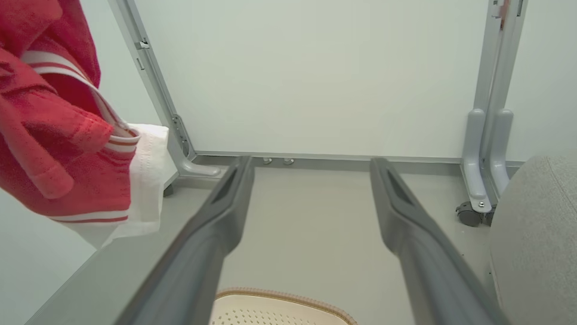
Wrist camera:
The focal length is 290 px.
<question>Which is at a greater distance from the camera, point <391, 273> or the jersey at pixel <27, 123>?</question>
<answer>Point <391, 273></answer>
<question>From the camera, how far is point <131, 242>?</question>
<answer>~90.3 cm</answer>
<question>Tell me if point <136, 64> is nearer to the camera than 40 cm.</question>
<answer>No</answer>
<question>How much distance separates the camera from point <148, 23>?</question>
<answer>~88.2 cm</answer>
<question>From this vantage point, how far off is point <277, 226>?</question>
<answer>~85.4 cm</answer>
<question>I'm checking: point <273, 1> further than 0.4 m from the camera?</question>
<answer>Yes</answer>
